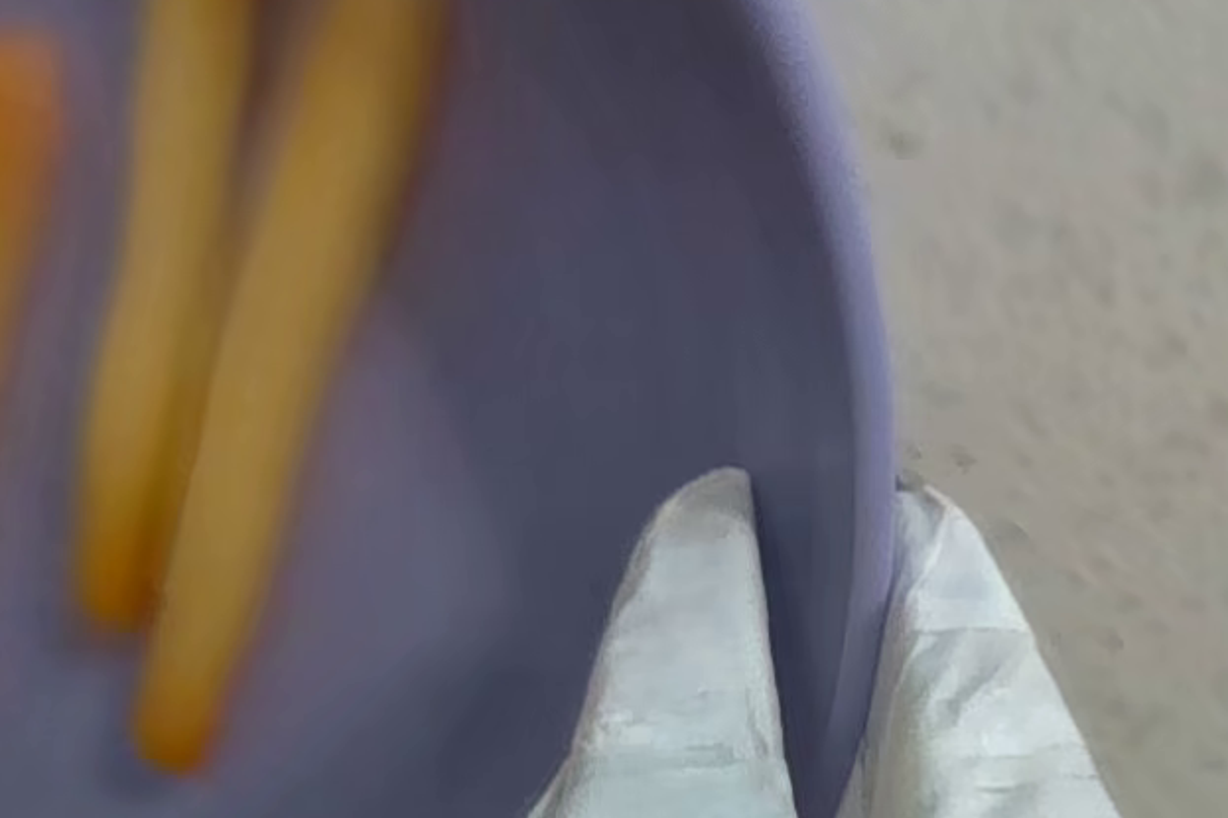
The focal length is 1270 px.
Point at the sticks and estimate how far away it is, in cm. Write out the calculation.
Location: (269, 332)
Endpoints: (220, 335), (337, 368)
Apparent size = sqrt((337 - 220)^2 + (368 - 335)^2) = 122 px
Physical size ≈ 1.3 cm
Distance = focal length * physical size / apparent size = 1270 * 1.3 / 122 = 13.5 cm
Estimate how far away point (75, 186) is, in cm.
12.8
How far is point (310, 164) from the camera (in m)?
0.126
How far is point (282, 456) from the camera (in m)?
0.140
